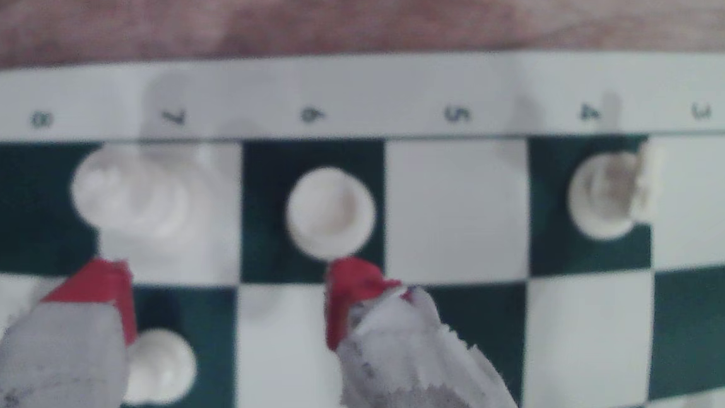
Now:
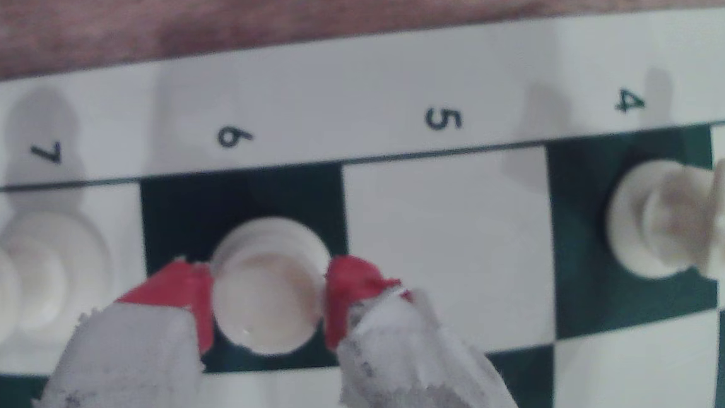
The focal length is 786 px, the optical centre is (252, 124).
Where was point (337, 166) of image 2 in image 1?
[382, 141]
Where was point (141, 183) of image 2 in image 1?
[242, 143]
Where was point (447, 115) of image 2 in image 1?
[460, 112]
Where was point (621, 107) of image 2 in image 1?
[582, 117]
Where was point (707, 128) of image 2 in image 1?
[646, 136]
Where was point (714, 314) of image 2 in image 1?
[650, 273]
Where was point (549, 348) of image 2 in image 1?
[523, 284]
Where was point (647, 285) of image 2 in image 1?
[599, 245]
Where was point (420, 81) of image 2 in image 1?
[443, 88]
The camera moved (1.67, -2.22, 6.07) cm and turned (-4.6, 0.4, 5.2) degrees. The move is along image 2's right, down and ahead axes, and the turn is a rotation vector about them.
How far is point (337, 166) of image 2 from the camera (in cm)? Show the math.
Match in image 1: (382, 141)
Lens distortion: small
With the camera's turn undone = (382, 141) rotated by (4.6, -0.4, -5.2) degrees = (375, 66)
Disparity in y = 66 - 166 = -100 px
Pixels from centre = 66 - 124 = -58 px
Depth = (focal length × move down - pixels from centre × move ahead) / disparity = (786 × (-2.22) - (-58) × 6.07) / (-100) = (-1744.92 - (-352.06)) / (-100) = -1392.86 / (-100) = 13.9 cm
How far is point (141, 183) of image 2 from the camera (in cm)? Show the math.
Match in image 1: (242, 143)
Lens distortion: small
With the camera's turn undone = (242, 143) rotated by (4.6, -0.4, -5.2) degrees = (235, 81)
Disparity in y = 81 - 183 = -102 px
Pixels from centre = 81 - 124 = -43 px
Depth = (focal length × move down - pixels from centre × move ahead) / disparity = (786 × (-2.22) - (-43) × 6.07) / (-102) = (-1744.92 - (-261.01)) / (-102) = -1483.91 / (-102) = 14.5 cm
